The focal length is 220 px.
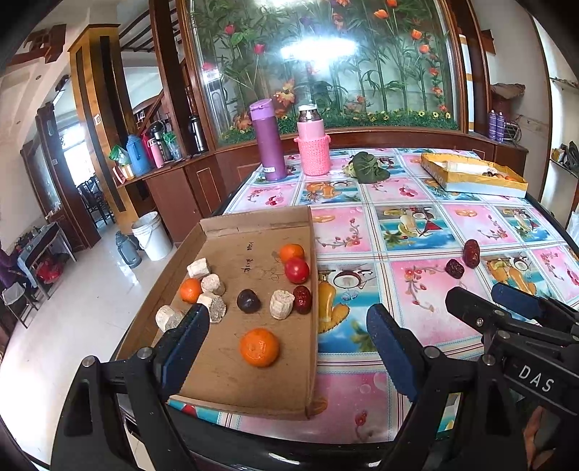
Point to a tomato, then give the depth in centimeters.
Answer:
(297, 270), 25.7 centimeters

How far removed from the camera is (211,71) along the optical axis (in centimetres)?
112.1

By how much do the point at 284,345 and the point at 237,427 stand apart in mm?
94

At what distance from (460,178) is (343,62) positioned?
1201 millimetres

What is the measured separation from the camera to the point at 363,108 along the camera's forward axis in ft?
3.916

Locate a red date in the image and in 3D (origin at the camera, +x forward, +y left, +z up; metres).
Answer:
[303, 299], at (0.225, -0.016, -0.058)

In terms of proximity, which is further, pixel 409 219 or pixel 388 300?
pixel 409 219

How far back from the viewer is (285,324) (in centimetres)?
22.3

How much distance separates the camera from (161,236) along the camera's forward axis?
172.7 centimetres

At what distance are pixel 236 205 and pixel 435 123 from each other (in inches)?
57.53

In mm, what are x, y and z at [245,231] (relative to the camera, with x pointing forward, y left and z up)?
(388, 76, 22)

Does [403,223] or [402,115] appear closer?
[403,223]

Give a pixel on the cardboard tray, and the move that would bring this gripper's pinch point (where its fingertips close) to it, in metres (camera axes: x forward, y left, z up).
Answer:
(254, 384), offset (0.041, 0.031, -0.093)

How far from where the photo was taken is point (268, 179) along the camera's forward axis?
59.4 cm

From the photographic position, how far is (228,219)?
0.381 meters

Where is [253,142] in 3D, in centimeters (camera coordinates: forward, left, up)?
(134.2, 22.6, 66.0)

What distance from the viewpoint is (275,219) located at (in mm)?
370

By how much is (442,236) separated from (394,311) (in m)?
0.171

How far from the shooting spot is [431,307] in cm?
20.2

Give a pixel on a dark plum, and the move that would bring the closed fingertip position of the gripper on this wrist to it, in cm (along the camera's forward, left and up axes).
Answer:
(248, 301), offset (10.3, 4.4, -2.7)

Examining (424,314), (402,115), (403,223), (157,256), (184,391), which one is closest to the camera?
(184,391)
